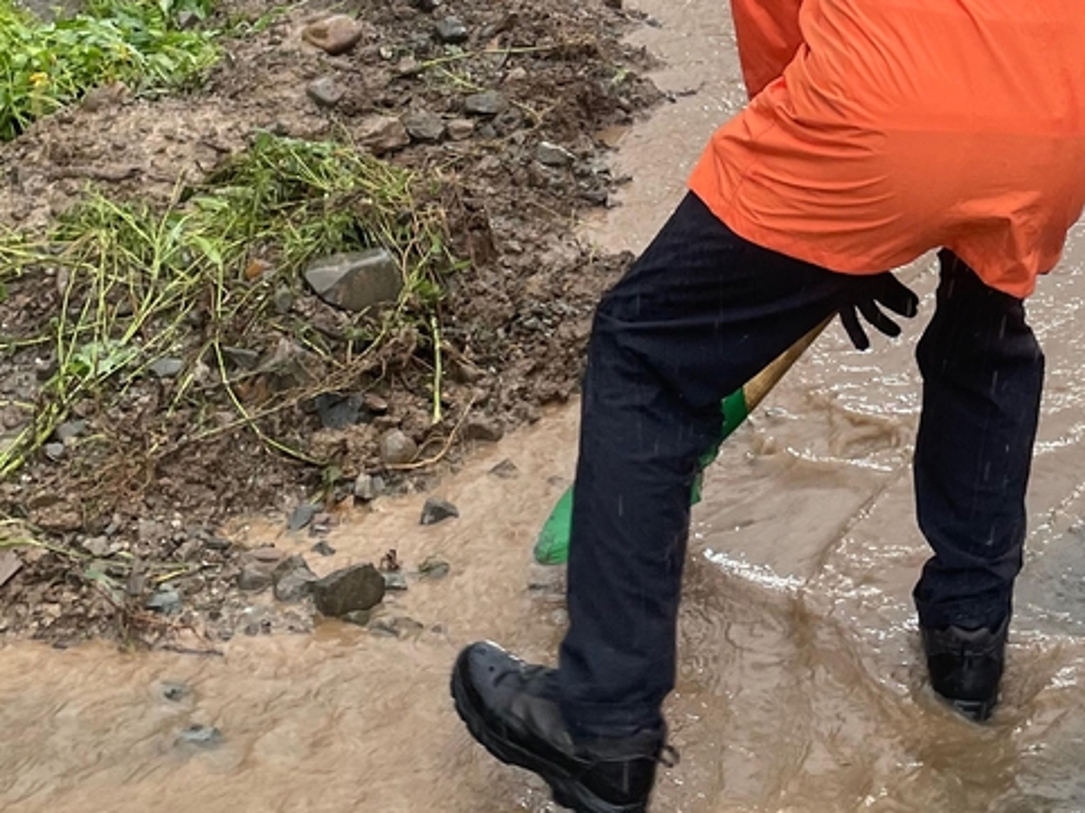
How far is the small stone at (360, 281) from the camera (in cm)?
390.6
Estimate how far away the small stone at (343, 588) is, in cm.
325.8
